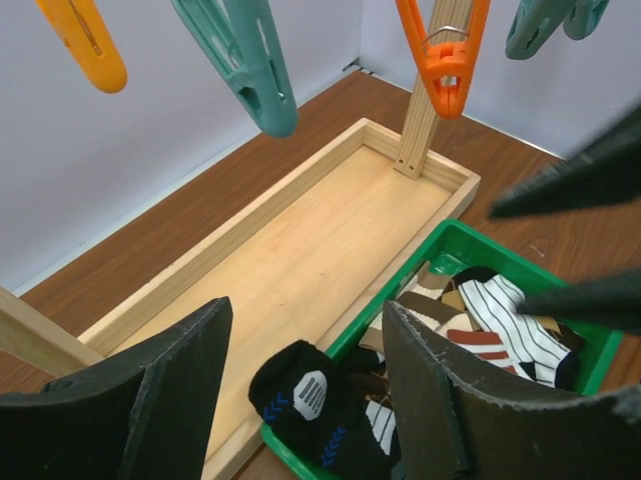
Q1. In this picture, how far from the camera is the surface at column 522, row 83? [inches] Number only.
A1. 28.4

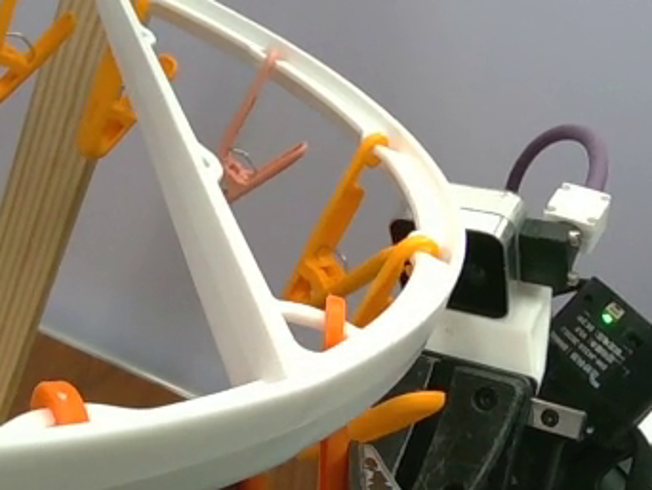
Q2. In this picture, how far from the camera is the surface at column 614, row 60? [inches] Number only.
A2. 26.8

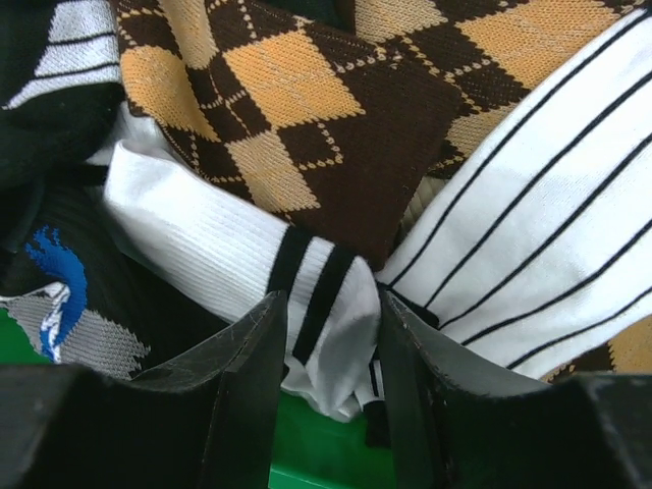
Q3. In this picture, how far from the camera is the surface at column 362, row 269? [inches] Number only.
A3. 5.7

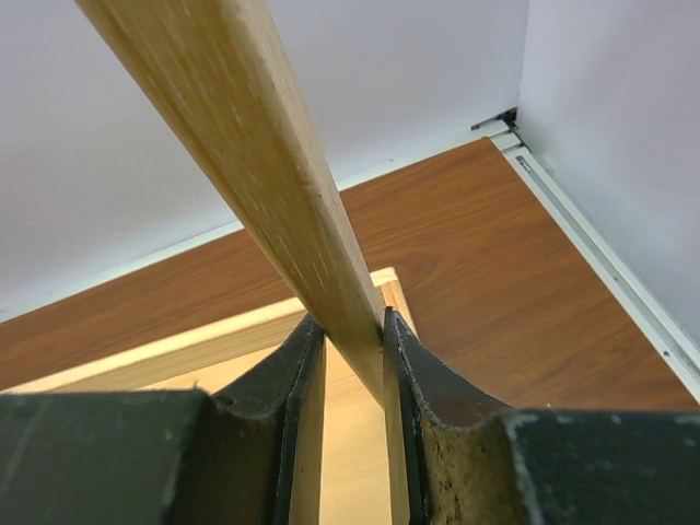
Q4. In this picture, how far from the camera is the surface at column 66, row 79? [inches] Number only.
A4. 15.0

